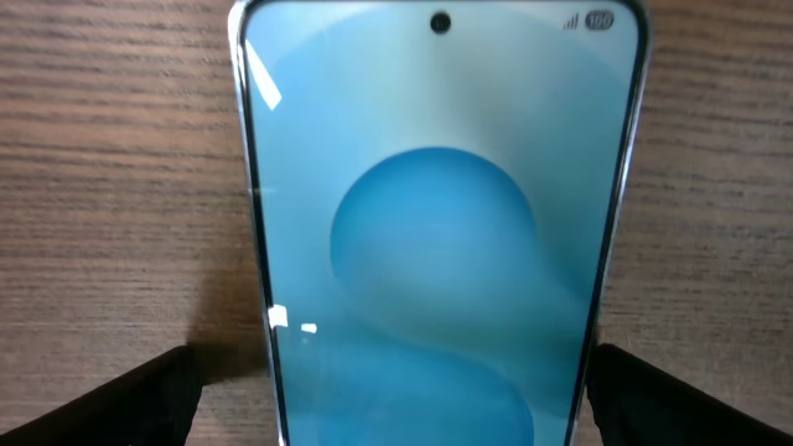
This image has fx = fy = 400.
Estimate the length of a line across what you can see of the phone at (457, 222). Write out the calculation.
Actual size ≈ 7.8 cm
Endpoints: (253, 222), (615, 222)
Apparent size = 615 − 253 = 362 px
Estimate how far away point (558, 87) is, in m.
0.077
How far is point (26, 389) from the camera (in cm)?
10.1
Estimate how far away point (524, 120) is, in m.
0.078
